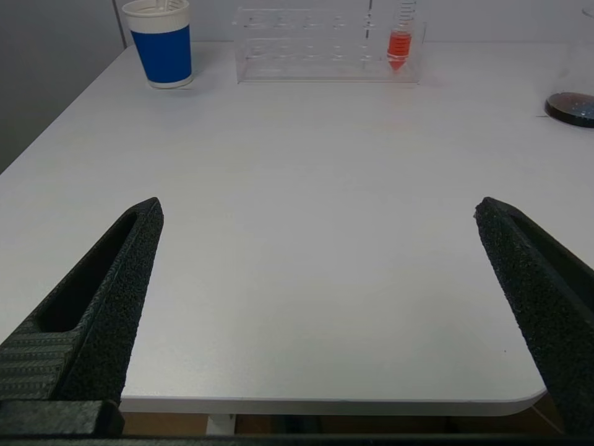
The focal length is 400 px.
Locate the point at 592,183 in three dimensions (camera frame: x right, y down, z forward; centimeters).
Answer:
(26.3, -3.5, 35.7)

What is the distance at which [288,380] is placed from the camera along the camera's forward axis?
0.217 meters

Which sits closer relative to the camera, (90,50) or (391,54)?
(391,54)

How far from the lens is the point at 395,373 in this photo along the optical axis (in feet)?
0.724

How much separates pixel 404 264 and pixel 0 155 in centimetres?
97.5

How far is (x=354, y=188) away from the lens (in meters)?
0.350

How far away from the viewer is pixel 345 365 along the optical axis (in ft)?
0.736

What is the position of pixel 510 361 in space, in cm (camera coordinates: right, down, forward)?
(12.1, 7.8, 22.7)

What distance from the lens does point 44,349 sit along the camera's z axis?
2.69 inches

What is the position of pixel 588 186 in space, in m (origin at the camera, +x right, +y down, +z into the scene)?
(0.257, -0.032, 0.354)

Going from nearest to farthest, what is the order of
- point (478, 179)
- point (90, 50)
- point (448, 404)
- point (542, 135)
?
1. point (448, 404)
2. point (478, 179)
3. point (542, 135)
4. point (90, 50)

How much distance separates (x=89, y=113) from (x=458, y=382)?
463 mm

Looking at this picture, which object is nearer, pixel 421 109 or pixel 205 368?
pixel 205 368

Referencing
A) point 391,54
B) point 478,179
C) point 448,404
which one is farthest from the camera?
point 391,54

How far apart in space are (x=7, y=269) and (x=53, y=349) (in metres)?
0.265

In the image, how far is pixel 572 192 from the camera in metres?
0.347

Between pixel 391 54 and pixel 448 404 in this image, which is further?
pixel 391 54

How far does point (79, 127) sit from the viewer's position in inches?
17.05

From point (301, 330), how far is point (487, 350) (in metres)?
0.108

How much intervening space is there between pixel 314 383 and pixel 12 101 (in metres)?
0.878

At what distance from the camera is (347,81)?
0.528m

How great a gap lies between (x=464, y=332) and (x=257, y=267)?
0.138m

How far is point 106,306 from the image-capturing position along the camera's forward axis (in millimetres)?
82
